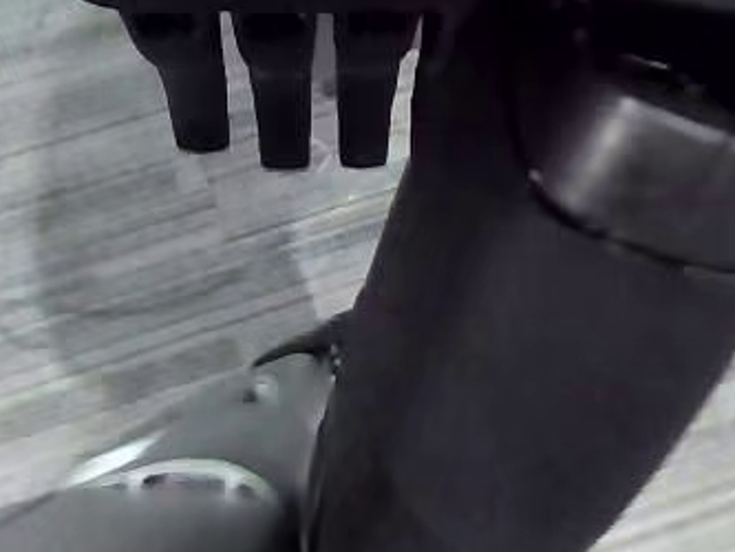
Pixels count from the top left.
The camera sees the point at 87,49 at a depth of 61.6 cm.
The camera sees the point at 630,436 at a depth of 7.6 cm.
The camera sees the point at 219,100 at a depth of 14.3 cm.
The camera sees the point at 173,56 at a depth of 12.0 cm.
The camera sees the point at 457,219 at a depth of 6.9 cm.
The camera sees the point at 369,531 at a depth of 10.1 cm.
